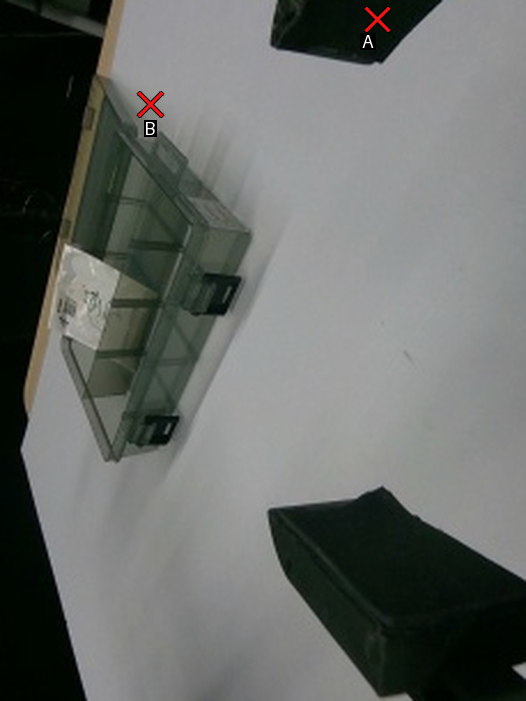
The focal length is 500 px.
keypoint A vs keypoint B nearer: Keypoint A
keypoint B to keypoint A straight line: 337 mm
